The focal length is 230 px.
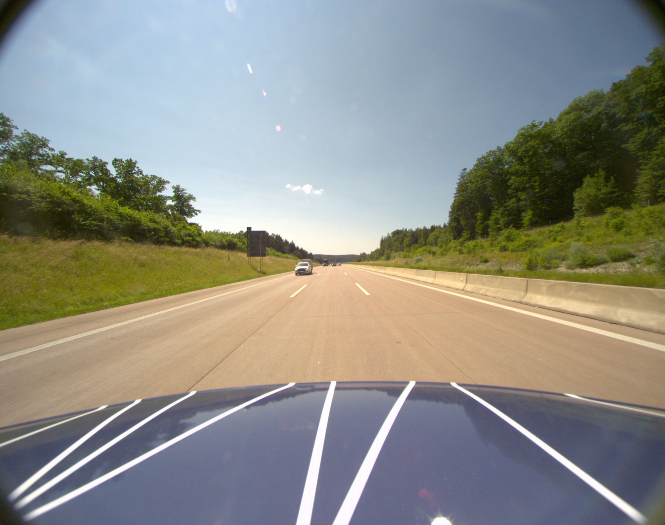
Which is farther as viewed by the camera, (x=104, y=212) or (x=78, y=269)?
(x=104, y=212)

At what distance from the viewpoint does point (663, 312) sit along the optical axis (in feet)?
14.6

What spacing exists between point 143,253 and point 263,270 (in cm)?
2145

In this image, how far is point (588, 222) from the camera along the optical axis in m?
39.6

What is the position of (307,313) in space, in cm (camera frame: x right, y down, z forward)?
(-89, 160, 779)

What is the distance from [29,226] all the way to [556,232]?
211ft

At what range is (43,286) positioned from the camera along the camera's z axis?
10281 mm

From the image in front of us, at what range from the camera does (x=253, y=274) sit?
3245 centimetres

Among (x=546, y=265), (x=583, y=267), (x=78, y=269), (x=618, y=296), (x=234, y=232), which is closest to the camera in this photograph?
(x=618, y=296)

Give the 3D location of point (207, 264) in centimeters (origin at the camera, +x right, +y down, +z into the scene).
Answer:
(-1467, -8, 2709)

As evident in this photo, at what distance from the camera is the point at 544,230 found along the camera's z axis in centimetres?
4706

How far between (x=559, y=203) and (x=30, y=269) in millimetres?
82570

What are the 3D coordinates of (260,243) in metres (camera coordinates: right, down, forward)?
(-12.60, -3.70, 39.85)

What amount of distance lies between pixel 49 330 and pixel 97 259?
11.4 meters

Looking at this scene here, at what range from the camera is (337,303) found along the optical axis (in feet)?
30.3

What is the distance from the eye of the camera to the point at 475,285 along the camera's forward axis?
412 inches

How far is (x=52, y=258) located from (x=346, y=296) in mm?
16403

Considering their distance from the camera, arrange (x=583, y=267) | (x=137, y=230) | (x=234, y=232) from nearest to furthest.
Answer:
1. (x=137, y=230)
2. (x=583, y=267)
3. (x=234, y=232)

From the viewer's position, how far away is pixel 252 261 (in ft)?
136

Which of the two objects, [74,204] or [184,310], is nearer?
[184,310]

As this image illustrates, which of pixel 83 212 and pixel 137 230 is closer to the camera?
pixel 83 212

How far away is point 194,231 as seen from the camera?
32853 mm

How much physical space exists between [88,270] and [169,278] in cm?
481
